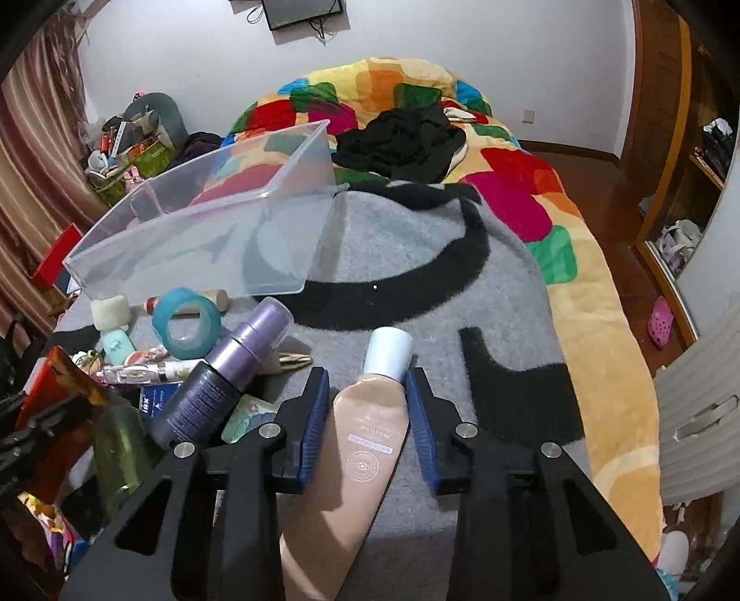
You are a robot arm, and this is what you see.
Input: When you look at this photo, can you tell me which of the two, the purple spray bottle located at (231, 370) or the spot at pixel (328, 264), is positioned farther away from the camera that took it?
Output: The spot at pixel (328, 264)
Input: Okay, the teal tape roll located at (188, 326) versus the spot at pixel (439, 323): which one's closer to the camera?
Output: The spot at pixel (439, 323)
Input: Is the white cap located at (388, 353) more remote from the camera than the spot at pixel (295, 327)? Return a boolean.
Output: False
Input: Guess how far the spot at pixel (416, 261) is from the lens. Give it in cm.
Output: 18.0 centimeters
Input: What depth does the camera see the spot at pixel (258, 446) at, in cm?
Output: 6.9 centimeters
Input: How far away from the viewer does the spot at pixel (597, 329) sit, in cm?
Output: 26.4 centimeters
